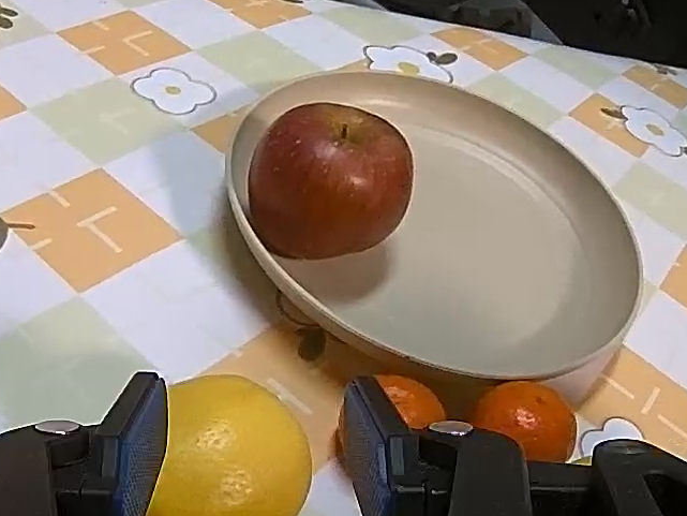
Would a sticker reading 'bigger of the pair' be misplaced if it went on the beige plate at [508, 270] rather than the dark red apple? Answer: No
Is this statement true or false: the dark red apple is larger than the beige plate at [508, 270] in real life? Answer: False
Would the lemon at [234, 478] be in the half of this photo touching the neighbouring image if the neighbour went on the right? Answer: No
